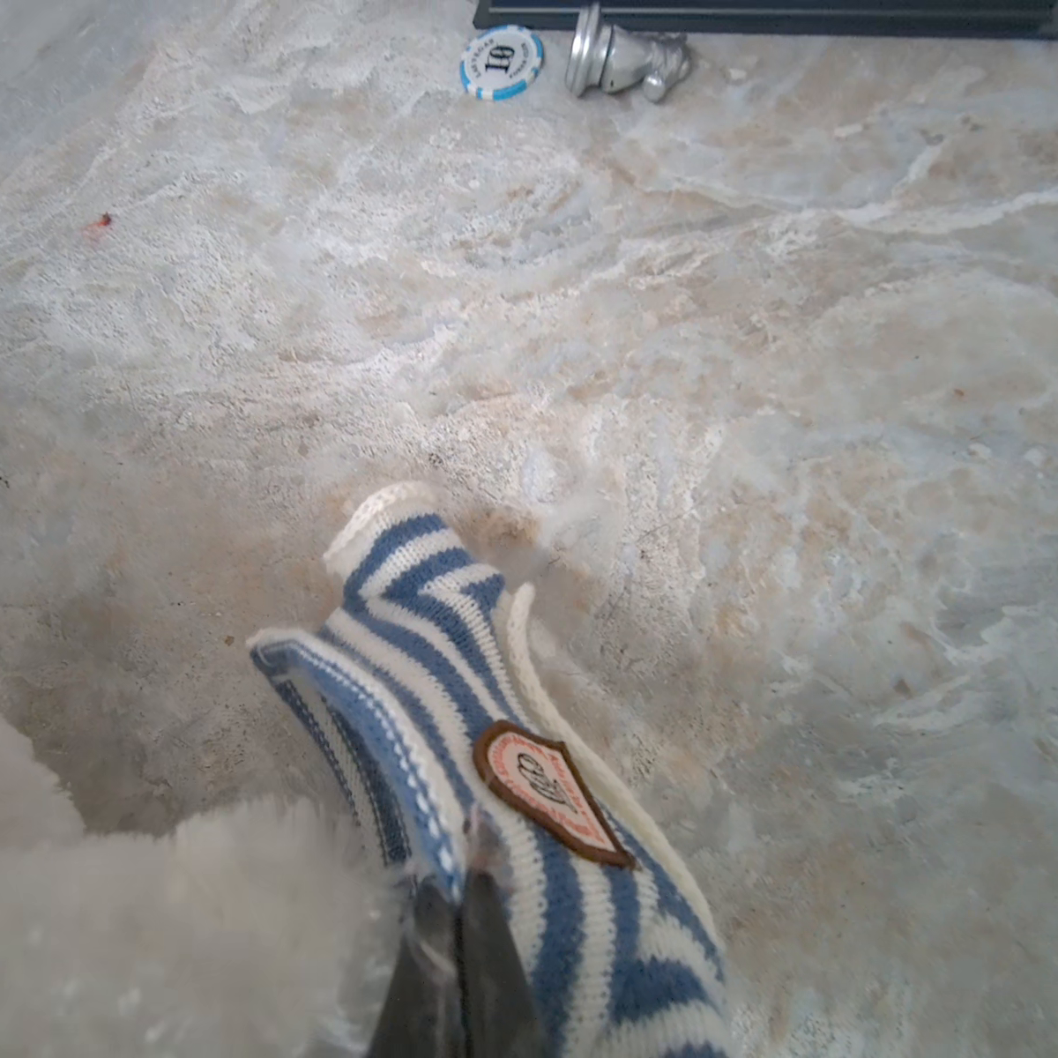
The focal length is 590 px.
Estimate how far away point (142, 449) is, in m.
0.275
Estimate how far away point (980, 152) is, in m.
0.234
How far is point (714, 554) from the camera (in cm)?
21.5
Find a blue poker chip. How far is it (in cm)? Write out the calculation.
Position in the image: (506, 53)
Edges: (460, 73), (543, 52)
Span in the image = √((543 - 460)² + (73 - 52)²) = 86 px
Actual span ≈ 4.0 cm
Distance from the camera = focal length × actual span / span in the image = 590 × 4.0 / 86 = 27.4 cm
